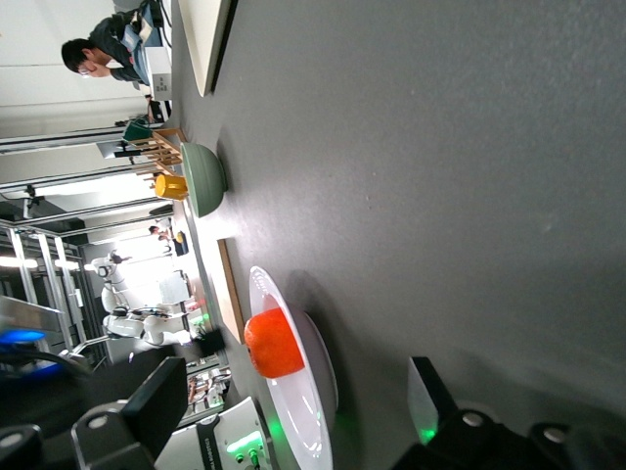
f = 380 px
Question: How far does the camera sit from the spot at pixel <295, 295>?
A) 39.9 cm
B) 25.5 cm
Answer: A) 39.9 cm

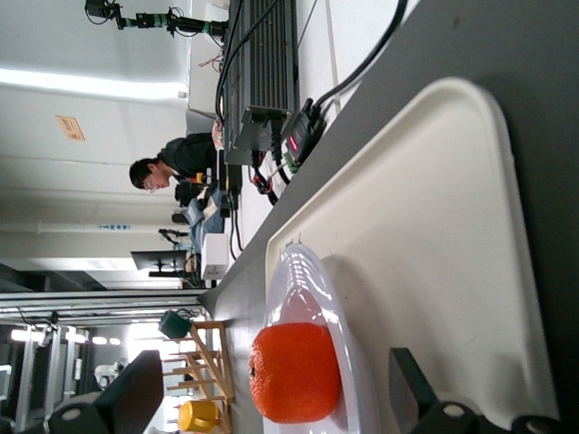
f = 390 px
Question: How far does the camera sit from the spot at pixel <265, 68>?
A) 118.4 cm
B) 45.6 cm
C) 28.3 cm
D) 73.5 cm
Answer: B) 45.6 cm

